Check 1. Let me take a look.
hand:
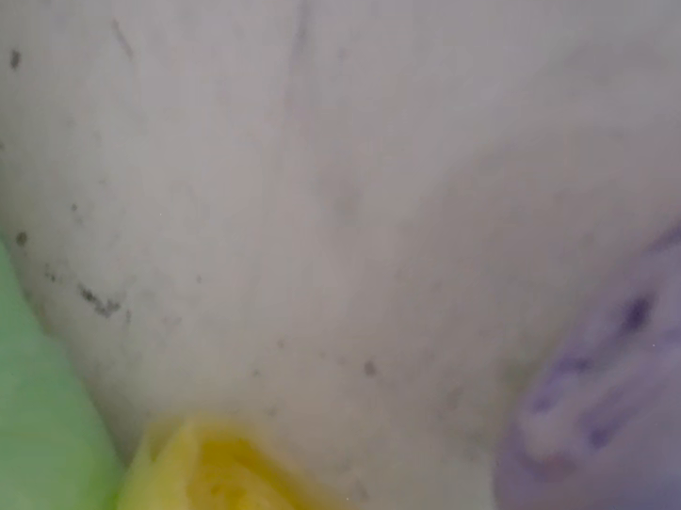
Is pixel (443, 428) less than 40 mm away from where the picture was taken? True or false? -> false
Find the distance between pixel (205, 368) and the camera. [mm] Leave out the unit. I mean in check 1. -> 90
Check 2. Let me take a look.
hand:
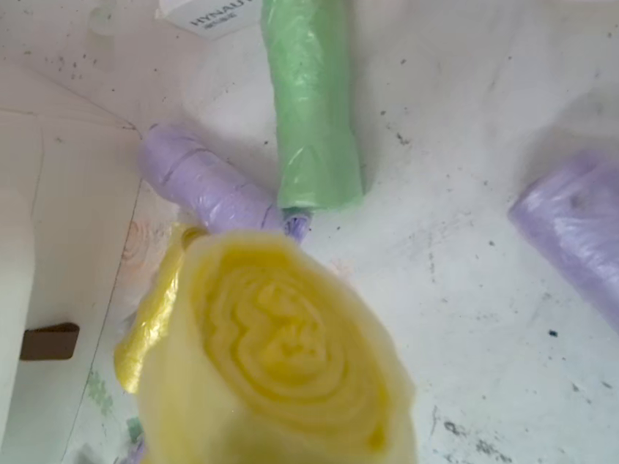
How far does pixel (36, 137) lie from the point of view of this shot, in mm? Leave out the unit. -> 244
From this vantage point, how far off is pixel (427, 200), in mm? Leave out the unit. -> 231
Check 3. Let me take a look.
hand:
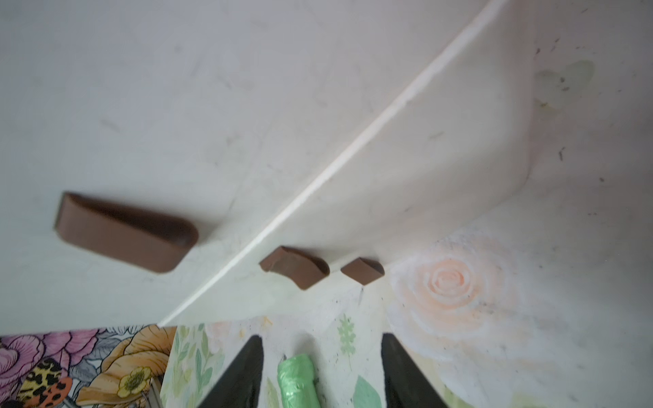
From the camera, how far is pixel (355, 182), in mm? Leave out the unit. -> 86
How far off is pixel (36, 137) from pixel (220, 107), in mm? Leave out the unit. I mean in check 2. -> 105
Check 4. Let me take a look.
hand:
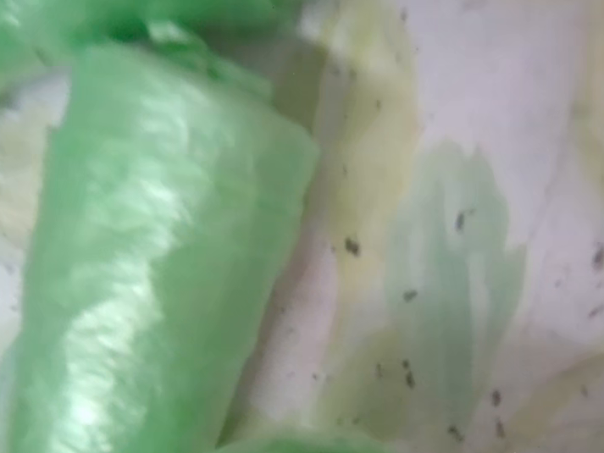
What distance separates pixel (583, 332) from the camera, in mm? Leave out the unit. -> 94
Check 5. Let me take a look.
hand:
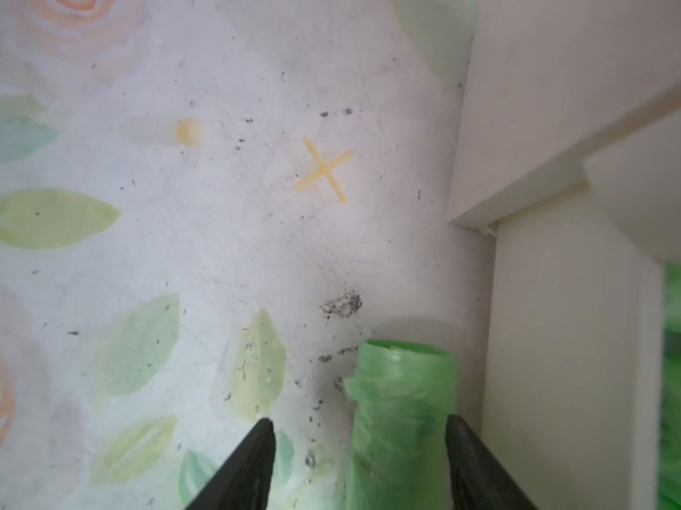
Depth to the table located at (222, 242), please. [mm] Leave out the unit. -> 131
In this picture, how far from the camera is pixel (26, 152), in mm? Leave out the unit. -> 132
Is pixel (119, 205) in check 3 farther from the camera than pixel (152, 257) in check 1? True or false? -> false
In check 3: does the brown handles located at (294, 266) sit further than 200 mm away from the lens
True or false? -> false
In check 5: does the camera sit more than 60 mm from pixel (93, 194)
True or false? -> true
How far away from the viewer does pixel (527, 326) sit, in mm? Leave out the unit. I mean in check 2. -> 216
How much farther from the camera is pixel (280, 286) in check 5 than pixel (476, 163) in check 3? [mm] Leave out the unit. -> 28
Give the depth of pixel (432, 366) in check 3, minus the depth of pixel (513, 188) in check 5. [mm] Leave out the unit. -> 91
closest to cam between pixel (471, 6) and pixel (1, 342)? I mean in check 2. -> pixel (1, 342)
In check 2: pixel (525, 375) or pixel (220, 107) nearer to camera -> pixel (525, 375)
